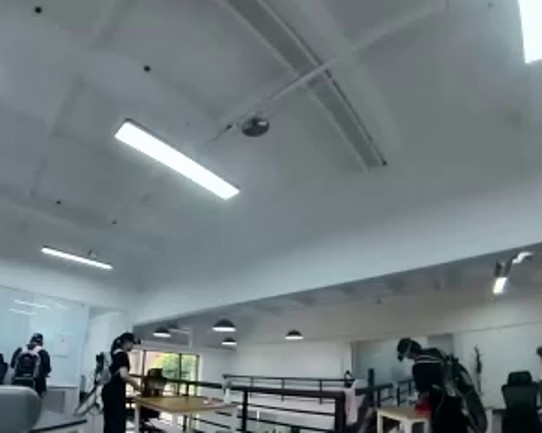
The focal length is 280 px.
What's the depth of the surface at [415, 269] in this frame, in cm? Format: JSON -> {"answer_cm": 265.4}
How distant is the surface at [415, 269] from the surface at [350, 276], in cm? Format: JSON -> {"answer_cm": 67.0}
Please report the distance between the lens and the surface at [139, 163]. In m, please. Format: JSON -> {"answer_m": 3.499}
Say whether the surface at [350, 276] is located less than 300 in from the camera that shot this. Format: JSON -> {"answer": true}
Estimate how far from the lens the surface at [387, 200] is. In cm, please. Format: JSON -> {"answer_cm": 313.7}
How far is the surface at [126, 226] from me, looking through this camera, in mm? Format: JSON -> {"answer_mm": 4759}
